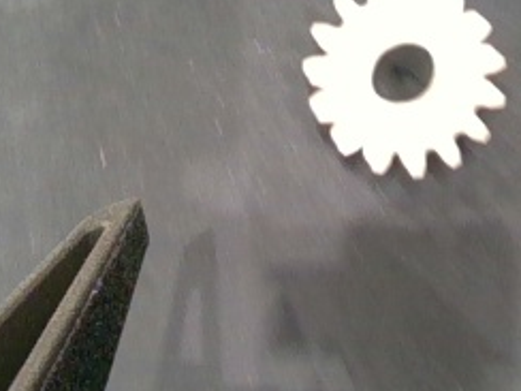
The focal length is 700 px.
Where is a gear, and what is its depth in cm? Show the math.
Location: (400, 82)
Endpoints: (337, 144), (470, 11)
Span in the image = √((470 - 337)² + (144 - 11)²) = 188 px
Actual span ≈ 4.2 cm
Depth = focal length × actual span / span in the image = 700 × 4.2 / 188 = 15.6 cm
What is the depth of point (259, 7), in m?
0.17
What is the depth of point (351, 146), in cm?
15.2
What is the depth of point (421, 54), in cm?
15.5
